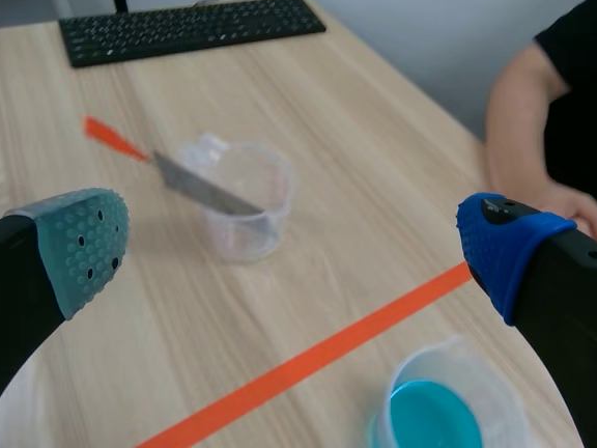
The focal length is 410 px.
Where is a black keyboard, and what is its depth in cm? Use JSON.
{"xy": [132, 35], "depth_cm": 61.8}
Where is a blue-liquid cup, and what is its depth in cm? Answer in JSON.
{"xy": [447, 400], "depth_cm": 31.6}
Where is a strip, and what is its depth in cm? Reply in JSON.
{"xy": [198, 426], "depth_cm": 30.6}
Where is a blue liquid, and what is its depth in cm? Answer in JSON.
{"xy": [431, 417], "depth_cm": 31.6}
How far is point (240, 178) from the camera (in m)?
0.412
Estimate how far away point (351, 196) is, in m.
0.484
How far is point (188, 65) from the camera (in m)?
0.611
